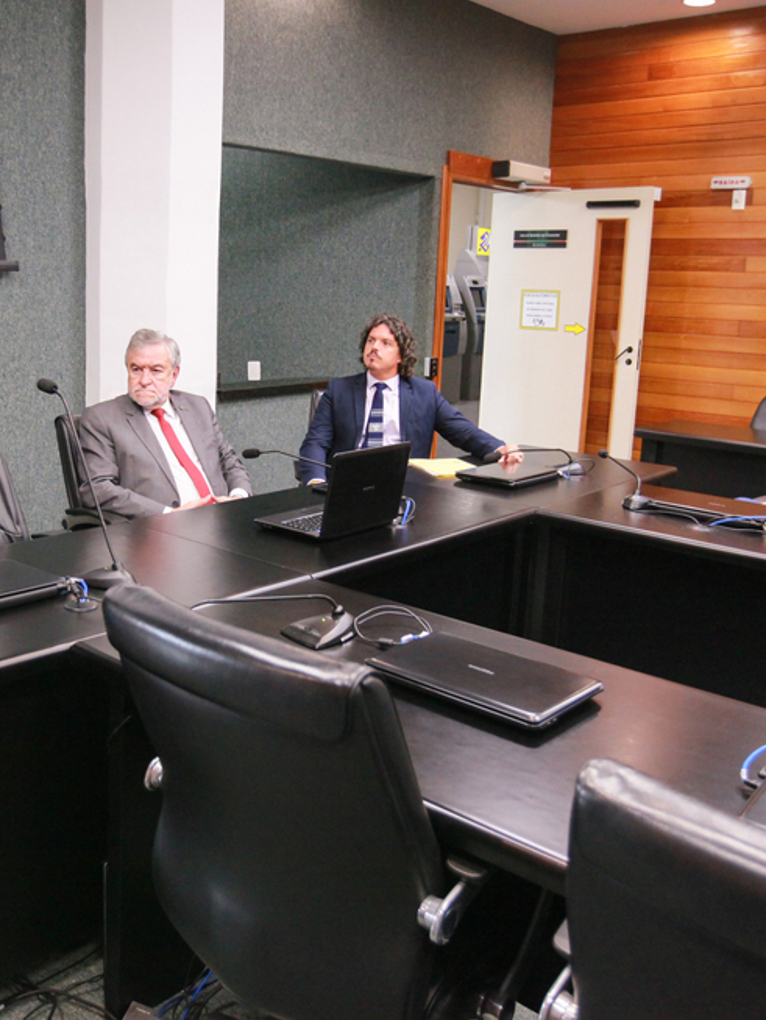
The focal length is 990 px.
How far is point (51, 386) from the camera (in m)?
1.849
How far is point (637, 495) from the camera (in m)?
2.700
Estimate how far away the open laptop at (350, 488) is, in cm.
231.6
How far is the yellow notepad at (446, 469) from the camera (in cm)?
324.0
